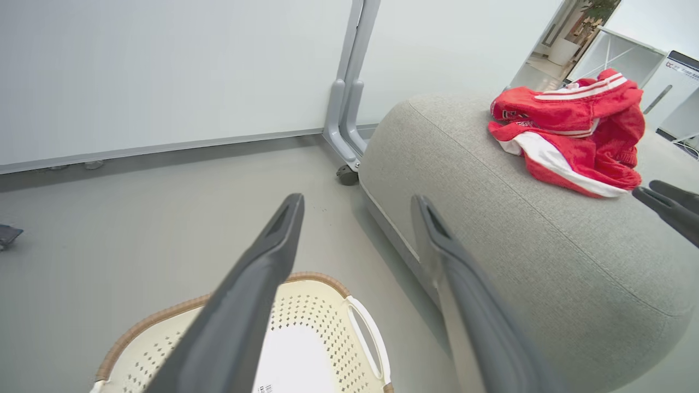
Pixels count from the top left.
Operator: State how much farther from the camera pixel (317, 127) is than pixel (622, 232).
1. 110.5 centimetres
2. 22.9 centimetres
3. 242.7 centimetres
4. 50.3 centimetres
Robot: 4
Operator: Report the depth value at pixel (329, 237).
1. 63.1 centimetres
2. 31.8 centimetres
Robot: 1
Operator: which one closer to camera, pixel (445, 166) or pixel (521, 277)?
1. pixel (445, 166)
2. pixel (521, 277)
Robot: 2
Operator: Is the distance from the camera to pixel (108, 240) smaller than the distance from the camera to pixel (389, 95)?
1. No
2. Yes
Robot: 2
Operator: distance from pixel (521, 277) to pixel (108, 240)?
1. 20.0 centimetres
2. 46.4 centimetres
3. 70.5 centimetres
4. 30.5 centimetres
Robot: 3
Operator: Calculate the distance from pixel (329, 237) to pixel (389, 95).
1. 30.4 centimetres
2. 53.8 centimetres
Robot: 2
